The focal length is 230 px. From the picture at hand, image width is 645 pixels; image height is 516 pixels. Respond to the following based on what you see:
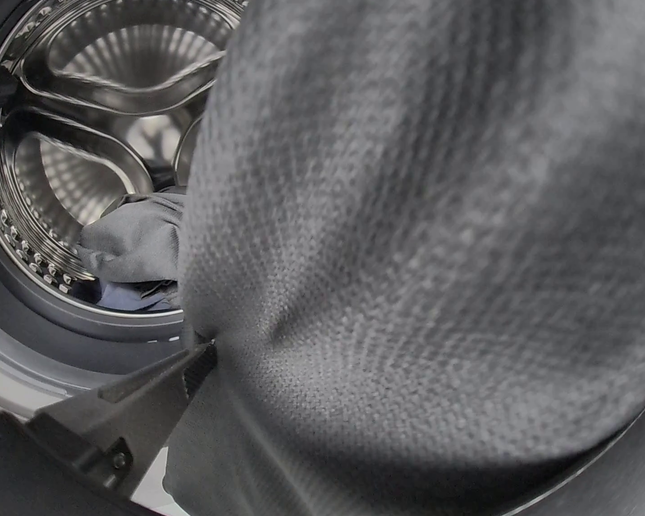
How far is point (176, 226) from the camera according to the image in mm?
203

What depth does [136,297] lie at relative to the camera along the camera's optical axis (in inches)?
7.51

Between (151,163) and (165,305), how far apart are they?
22.1 centimetres

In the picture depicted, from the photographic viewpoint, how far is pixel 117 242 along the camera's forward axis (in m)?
0.17

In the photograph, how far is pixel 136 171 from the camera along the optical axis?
0.27 metres

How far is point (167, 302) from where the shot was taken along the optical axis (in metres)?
0.20

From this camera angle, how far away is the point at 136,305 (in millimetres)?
191

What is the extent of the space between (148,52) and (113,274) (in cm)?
31.4

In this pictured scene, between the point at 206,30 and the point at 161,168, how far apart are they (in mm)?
245

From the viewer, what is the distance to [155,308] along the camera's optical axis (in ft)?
0.64

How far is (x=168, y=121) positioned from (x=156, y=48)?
120 mm

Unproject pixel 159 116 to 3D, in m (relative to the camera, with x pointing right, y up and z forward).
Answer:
(-0.233, 0.195, 0.250)

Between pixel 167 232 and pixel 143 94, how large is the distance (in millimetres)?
227

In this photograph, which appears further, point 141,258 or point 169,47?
point 169,47

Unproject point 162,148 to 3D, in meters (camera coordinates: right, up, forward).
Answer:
(-0.234, 0.153, 0.273)

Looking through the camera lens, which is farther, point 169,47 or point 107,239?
point 169,47

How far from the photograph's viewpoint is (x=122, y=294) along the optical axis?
0.18 meters

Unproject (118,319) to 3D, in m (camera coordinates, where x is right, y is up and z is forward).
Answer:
(-0.171, -0.057, 0.156)

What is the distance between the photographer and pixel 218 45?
26.7 cm

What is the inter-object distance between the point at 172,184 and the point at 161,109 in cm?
11.3
